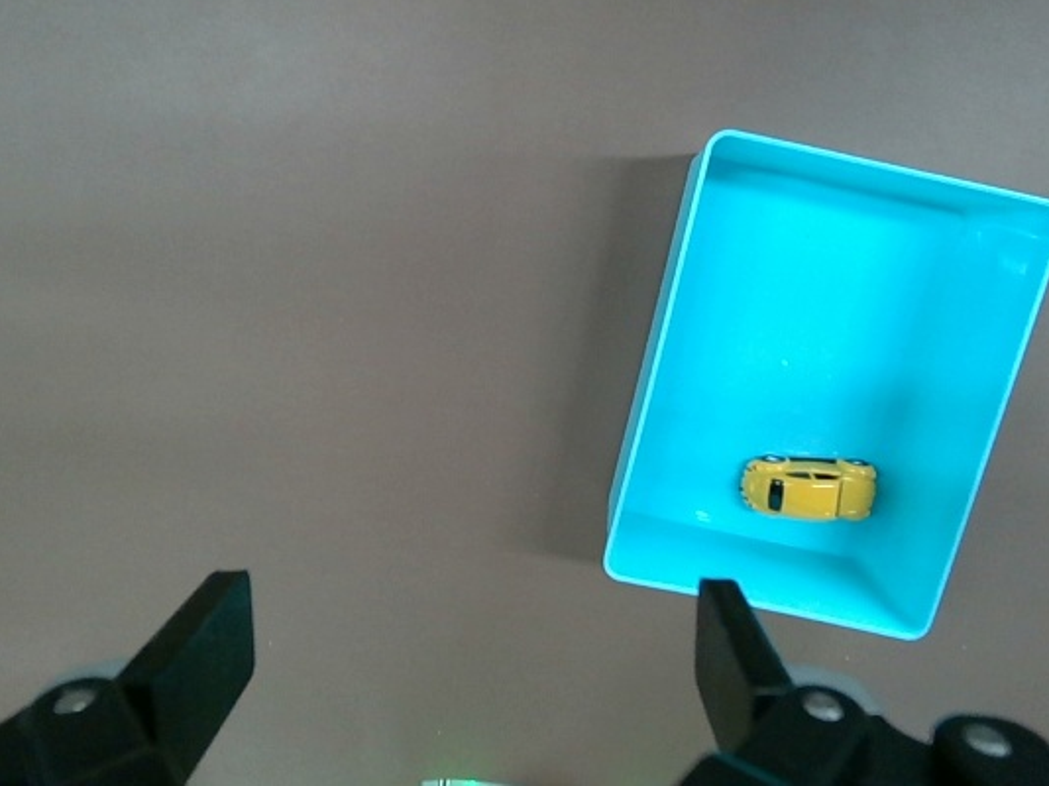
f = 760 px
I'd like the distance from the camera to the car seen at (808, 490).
59.1 centimetres.
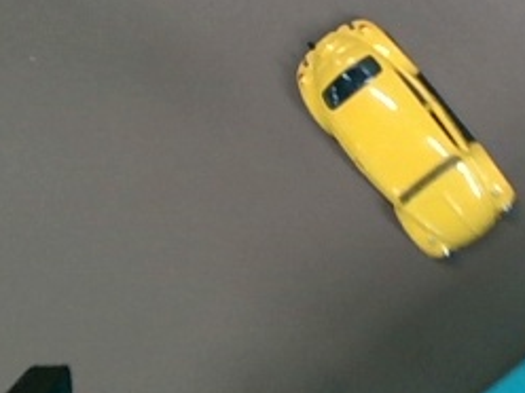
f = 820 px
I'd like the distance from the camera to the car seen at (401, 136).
32.1 centimetres.
